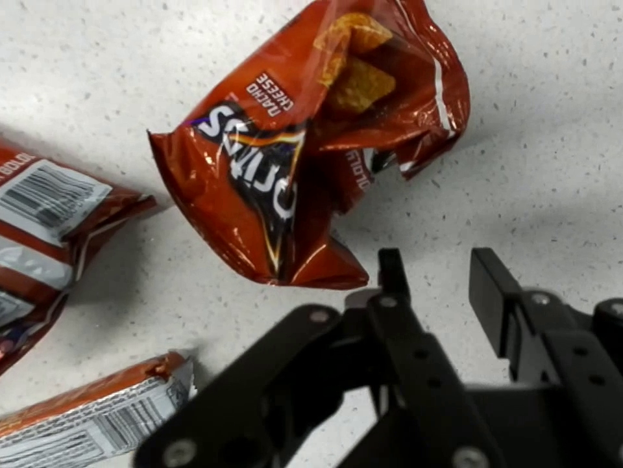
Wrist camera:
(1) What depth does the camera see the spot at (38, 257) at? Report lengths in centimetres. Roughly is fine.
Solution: 22 cm.
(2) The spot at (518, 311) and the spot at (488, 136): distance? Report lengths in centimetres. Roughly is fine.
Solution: 14 cm.
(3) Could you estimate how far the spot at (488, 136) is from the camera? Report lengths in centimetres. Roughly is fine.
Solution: 24 cm.
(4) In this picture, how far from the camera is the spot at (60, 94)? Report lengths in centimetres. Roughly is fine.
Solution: 25 cm.
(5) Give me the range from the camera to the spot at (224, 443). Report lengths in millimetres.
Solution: 84 mm.
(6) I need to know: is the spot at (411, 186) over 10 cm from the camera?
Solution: Yes.
